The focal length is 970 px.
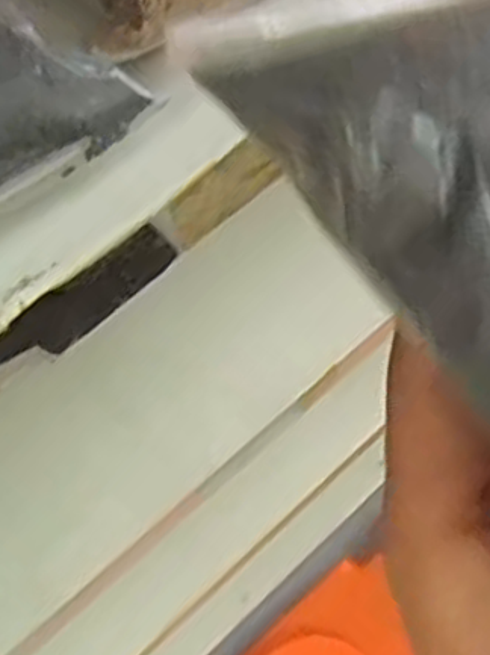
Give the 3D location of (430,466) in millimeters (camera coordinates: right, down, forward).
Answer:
(26, 19, 139)

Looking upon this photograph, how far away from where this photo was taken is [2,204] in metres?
0.181

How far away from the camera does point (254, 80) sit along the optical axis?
0.418ft

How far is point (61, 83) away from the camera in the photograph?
0.176 meters

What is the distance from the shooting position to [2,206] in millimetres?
181

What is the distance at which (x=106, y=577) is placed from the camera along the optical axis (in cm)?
36.0

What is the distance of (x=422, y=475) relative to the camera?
13.9cm

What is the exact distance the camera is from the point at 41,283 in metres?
0.190

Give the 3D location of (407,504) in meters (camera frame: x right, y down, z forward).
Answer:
(0.023, 0.024, 0.138)

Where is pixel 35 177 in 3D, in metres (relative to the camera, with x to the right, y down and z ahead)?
(-0.038, -0.028, 0.180)

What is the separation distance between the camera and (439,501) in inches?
5.38

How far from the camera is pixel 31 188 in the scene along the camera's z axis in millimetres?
181
